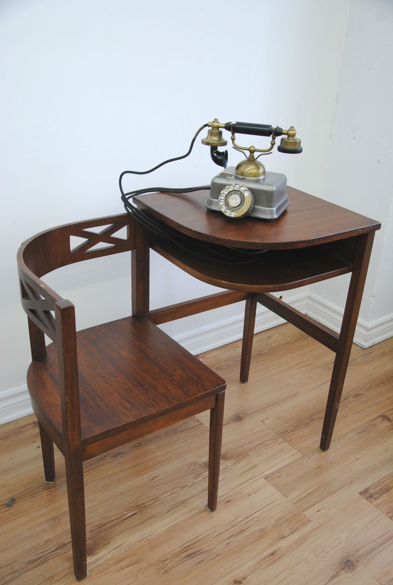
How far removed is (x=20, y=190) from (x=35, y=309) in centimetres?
57

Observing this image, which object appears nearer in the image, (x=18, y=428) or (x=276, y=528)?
(x=276, y=528)

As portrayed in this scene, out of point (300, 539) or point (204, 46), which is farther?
point (204, 46)

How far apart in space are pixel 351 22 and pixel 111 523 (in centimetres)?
200

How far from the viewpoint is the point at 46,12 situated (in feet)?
4.55

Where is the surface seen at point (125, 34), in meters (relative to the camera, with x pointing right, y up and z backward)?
(-0.21, 0.76, -1.54)

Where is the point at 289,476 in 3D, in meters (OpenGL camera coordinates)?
(0.29, -0.57, -1.62)

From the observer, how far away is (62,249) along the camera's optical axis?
1351 millimetres

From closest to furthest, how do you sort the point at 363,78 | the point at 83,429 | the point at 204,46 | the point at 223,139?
the point at 83,429 → the point at 223,139 → the point at 204,46 → the point at 363,78

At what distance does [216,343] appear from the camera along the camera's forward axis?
2252 millimetres

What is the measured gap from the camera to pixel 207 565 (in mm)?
1334

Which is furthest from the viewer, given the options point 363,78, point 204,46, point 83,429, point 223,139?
point 363,78

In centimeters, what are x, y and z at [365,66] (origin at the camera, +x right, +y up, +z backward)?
(66, 88, -203)

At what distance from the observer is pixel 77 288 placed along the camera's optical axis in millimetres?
1765

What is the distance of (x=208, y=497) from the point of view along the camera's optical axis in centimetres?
148

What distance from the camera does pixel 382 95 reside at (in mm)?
1999

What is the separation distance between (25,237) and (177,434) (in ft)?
2.67

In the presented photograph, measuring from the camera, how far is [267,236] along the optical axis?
1.23m

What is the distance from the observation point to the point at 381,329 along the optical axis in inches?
91.7

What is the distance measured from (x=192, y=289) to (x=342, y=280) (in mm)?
730

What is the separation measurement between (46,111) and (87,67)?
18 centimetres

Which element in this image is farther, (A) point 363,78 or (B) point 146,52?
(A) point 363,78

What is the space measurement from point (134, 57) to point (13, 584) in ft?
4.87
